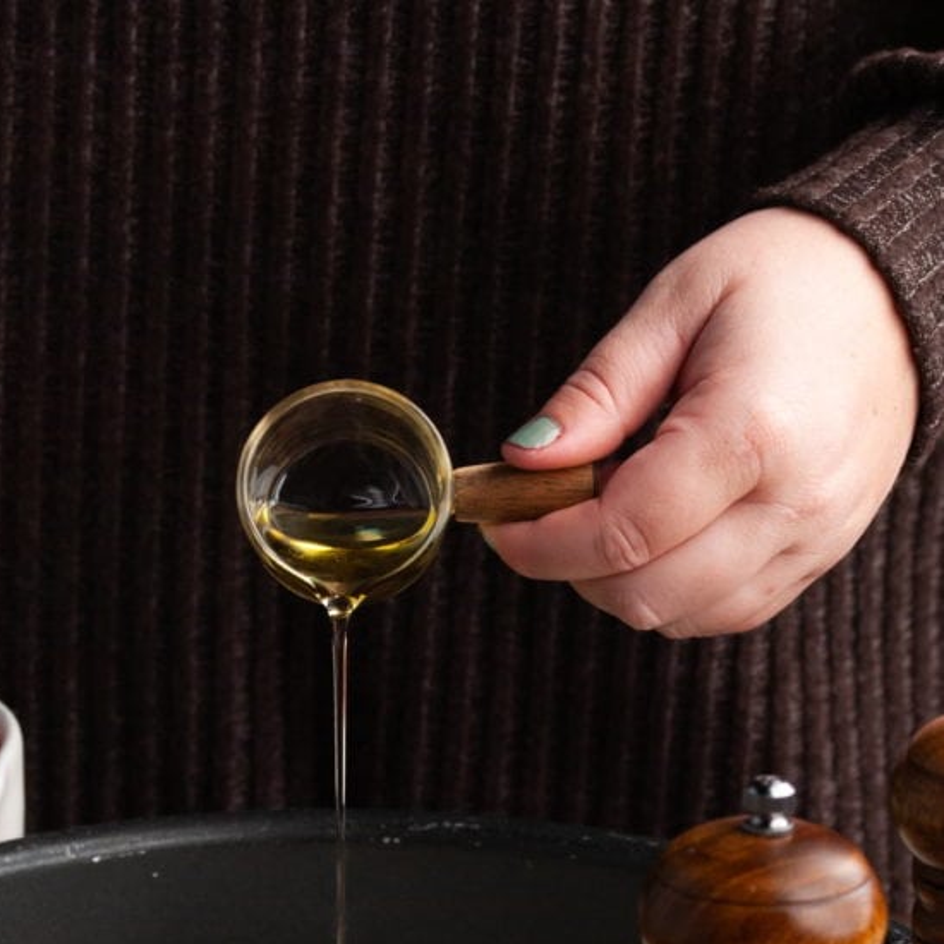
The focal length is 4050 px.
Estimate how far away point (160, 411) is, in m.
1.288
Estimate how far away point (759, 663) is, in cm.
129.1
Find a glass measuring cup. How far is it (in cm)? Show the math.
Location: (371, 491)
Edges: (237, 495), (593, 491)
Size in pixels = √((593 − 237)² + (495 − 491)²) = 356 px
Real size ≈ 9.5 cm
Depth = focal length × real size ÷ size in pixels = 4050 × 9.5 ÷ 356 = 108.1 cm
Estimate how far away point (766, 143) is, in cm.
123.5
